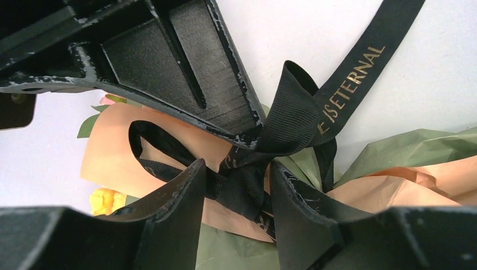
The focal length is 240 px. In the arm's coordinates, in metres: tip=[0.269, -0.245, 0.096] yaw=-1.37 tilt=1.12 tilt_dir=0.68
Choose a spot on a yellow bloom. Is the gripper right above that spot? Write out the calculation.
Yellow bloom: at (106, 199)
Going straight down, the gripper lands at: (237, 164)
Offset right in the image ~ -0.241 m
Offset up in the image ~ -0.058 m
Image right, in the arm's axes = (cos(yaw), sin(yaw)) = (cos(-1.37), sin(-1.37)) = (0.199, -0.980)
Image up, in the arm's axes = (-sin(yaw), cos(yaw)) = (0.980, 0.199)
Move = offset right * image right + offset up * image up = -0.241 * (0.199, -0.980) + (-0.058) * (0.980, 0.199) = (-0.105, 0.225) m
New position = tip + move = (0.269, -0.245) + (-0.105, 0.225) = (0.164, -0.020) m
Distance to move = sqrt((-0.105)**2 + 0.225**2) = 0.248 m
Lined up (within 0.02 m)? 0.248 >= 0.02, so no
